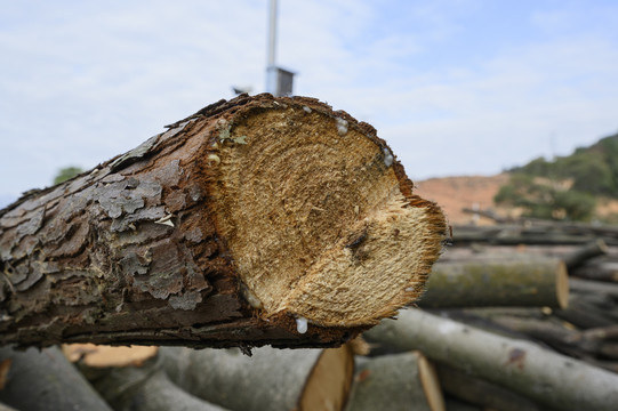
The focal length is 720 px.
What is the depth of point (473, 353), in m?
3.118
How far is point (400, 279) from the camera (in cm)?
188.5
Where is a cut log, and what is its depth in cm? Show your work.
Position in the image: (497, 283)
Edge pixels: (427, 287), (568, 281)
Size in the image = √((568 - 427)² + (287 - 281)²) = 141 px
Physical size ≈ 65.0 cm
Distance = focal length · physical size / size in the image = 720 · 65.0 / 141 = 331.9 cm
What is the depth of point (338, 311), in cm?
183.5
